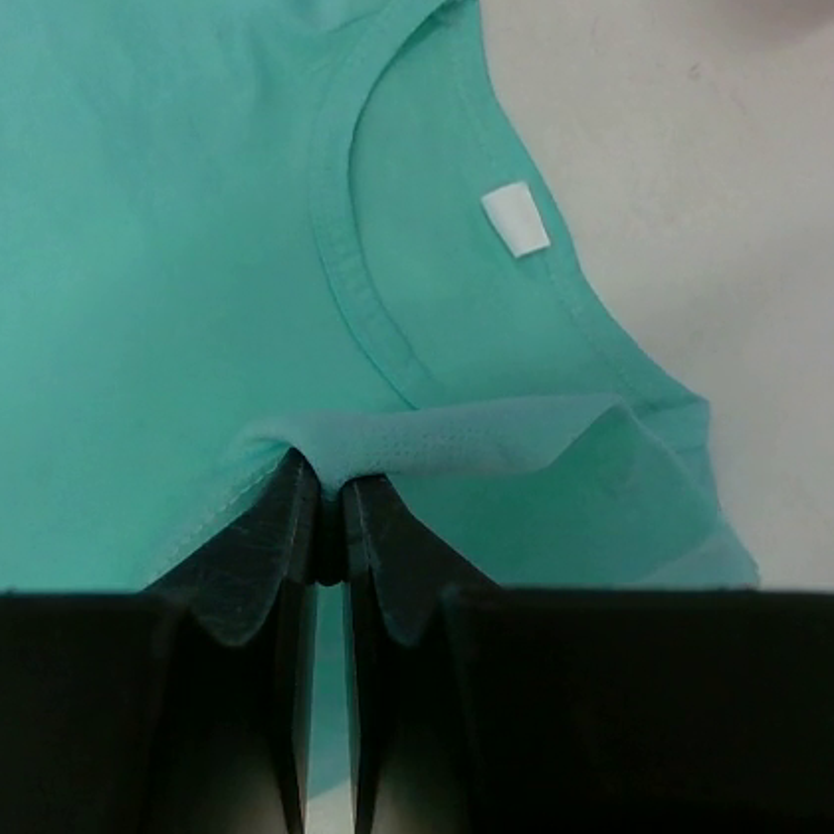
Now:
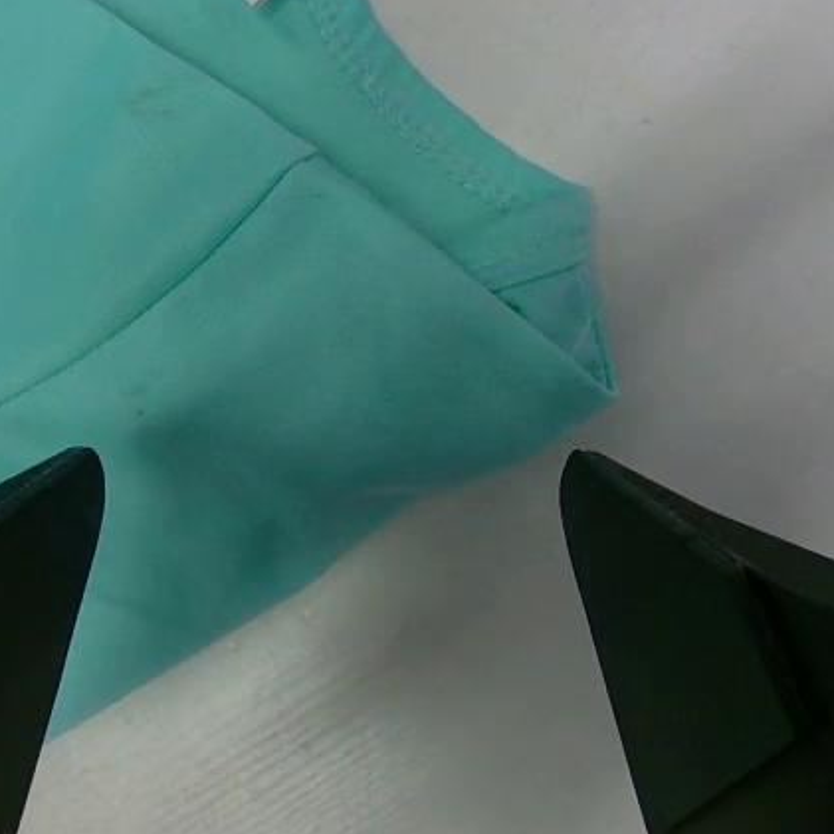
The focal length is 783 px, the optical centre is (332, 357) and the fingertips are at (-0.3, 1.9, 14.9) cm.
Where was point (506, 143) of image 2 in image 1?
[658, 364]
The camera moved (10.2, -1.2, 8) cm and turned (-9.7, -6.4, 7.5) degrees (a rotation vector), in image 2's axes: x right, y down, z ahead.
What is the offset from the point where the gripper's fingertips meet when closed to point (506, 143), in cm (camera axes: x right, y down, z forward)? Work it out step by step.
Match in image 1: (658, 364)
Lens distortion: small
Without the rotation = (658, 364) rotated by (9.7, 6.4, -7.5) degrees = (762, 175)
Disparity in x = 762 − 506 = 256 px
Pixels from centre = 762 − 332 = 430 px
Depth = (focal length × move right − pixels from centre × move ahead) ÷ disparity = (783 × 10.2 − 430 × 8) ÷ 256 = (7986.6 − 3440) ÷ 256 = 4546.6 ÷ 256 = 17.8 cm
Right of the camera = (x − centre x) × depth ÷ focal length = (506 − 332) × 17.8 ÷ 783 = 4.0 cm
Down from the camera = (y − centre y) × depth ÷ focal length = (143 − 357) × 17.8 ÷ 783 = -4.9 cm
From the fingertips = (right, down, depth) − fingertips = (4.0, -4.9, 17.8) − (-0.3, 1.9, 14.9) = (4.3, -6.8, 2.9) cm
Between the fingers? no
